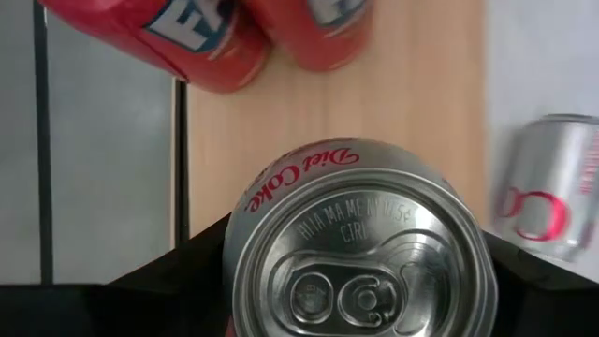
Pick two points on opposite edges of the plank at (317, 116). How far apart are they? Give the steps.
Real size ≈ 19.2 cm
Edge pixels: (188, 121), (483, 110)
Apparent size = √((483 − 188)² + (121 − 110)²) = 295 px
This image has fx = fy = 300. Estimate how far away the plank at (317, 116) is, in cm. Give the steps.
Distance from the camera = focal length × real size ÷ apparent size = 300 × 19.2 ÷ 295 = 19.5 cm
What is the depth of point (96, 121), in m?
1.33
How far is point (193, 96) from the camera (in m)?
0.21
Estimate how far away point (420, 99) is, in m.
0.18
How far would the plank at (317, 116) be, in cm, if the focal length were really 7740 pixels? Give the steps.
Distance from the camera = focal length × real size ÷ apparent size = 7740 × 19.2 ÷ 295 = 503.8 cm
